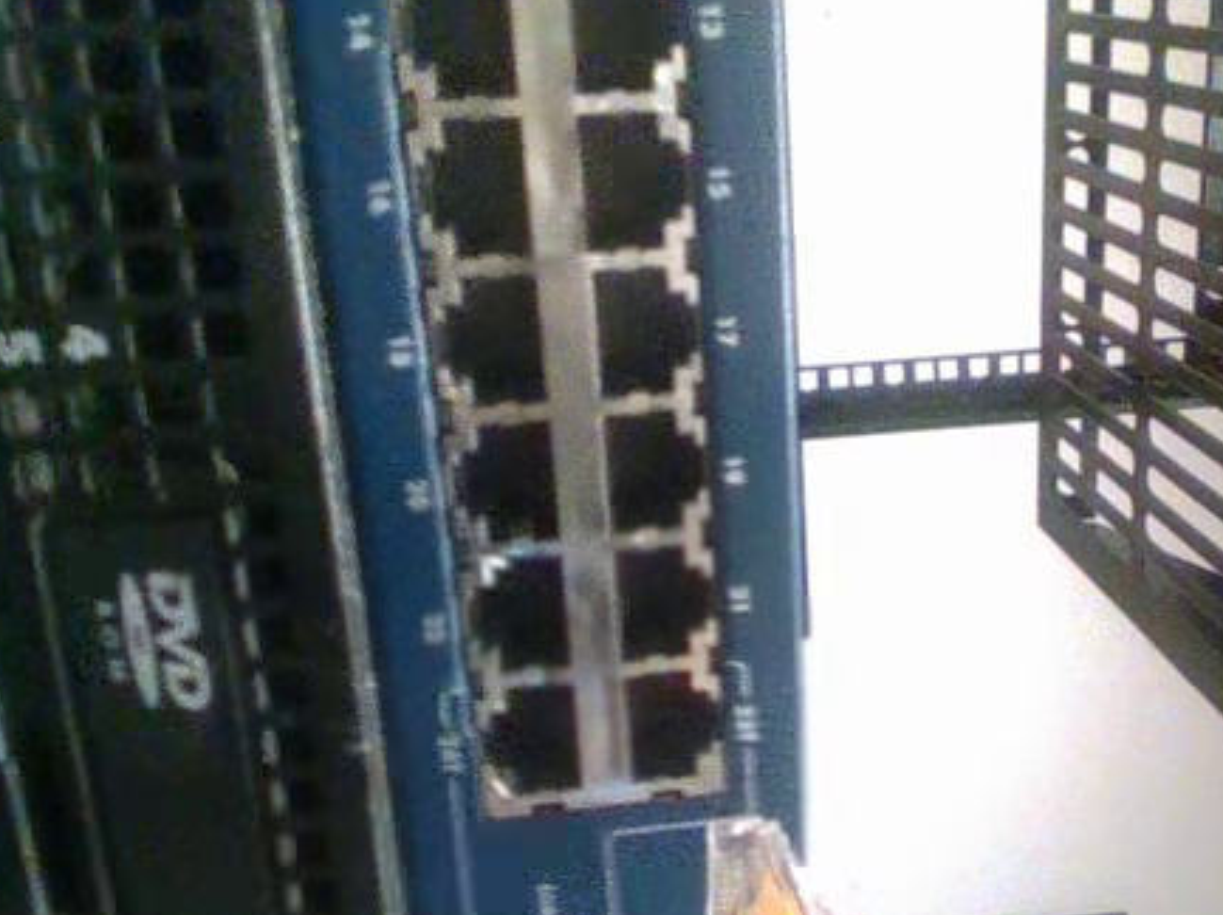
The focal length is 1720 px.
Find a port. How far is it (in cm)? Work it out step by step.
Position in the image: (653, 458)
Opposite edges: (653, 413), (659, 526)
Span in the image = √((659 − 653)² + (526 − 413)²) = 113 px
Actual span ≈ 1.2 cm
Distance from the camera = focal length × actual span / span in the image = 1720 × 1.2 / 113 = 18.3 cm
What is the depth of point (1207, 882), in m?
4.697
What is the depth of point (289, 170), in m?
0.148
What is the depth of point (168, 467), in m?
0.153
